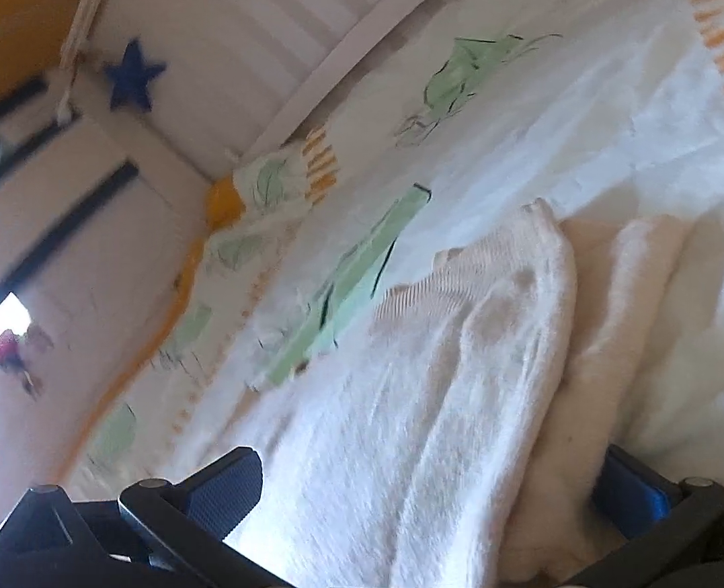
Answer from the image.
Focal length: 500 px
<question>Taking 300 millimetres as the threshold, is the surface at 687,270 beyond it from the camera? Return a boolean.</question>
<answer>false</answer>
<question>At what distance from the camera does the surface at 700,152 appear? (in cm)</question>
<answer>16.9 centimetres</answer>
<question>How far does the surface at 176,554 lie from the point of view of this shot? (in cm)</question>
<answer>6.5 centimetres</answer>
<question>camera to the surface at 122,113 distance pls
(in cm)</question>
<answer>142.4 centimetres</answer>
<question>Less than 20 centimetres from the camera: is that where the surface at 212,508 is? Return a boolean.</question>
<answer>true</answer>
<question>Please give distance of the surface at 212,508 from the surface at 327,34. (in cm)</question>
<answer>122.0 centimetres</answer>
